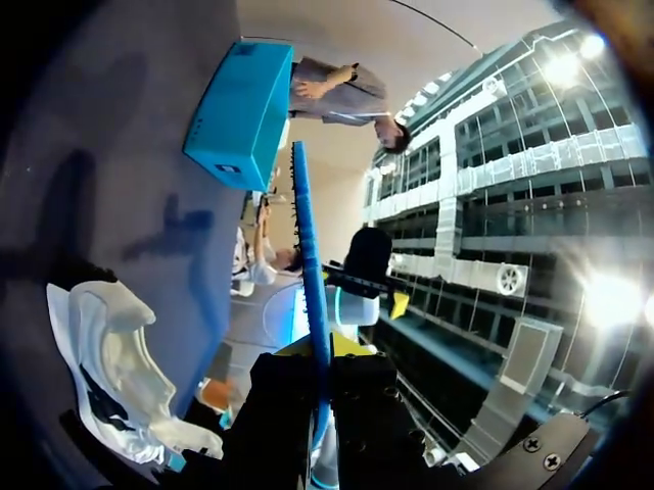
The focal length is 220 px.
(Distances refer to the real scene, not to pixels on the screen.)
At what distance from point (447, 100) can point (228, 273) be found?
593.9 centimetres

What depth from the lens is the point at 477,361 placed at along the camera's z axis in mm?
3243

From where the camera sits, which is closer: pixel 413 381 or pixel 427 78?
pixel 427 78

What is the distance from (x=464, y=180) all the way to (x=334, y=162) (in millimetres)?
3020

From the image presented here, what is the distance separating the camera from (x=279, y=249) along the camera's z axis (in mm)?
2457

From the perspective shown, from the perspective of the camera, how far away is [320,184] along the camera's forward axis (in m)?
2.586

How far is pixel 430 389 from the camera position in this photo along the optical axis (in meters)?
4.058

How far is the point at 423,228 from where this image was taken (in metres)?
5.196

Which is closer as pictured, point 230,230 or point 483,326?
point 230,230

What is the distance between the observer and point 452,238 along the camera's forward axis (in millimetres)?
3948

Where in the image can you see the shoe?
[113,378]

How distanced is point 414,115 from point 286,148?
466.1cm

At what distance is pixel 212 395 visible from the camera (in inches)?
51.88

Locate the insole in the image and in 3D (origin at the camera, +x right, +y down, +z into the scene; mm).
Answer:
(310, 276), at (-6, 10, 86)

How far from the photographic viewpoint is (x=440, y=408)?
3.592 metres

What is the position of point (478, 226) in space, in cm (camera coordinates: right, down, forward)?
(329.5, -51.6, 377.3)

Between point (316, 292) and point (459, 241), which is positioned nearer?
point (316, 292)

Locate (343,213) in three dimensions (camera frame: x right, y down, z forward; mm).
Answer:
(230, -446, 2630)

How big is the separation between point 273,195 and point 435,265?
12.472 feet
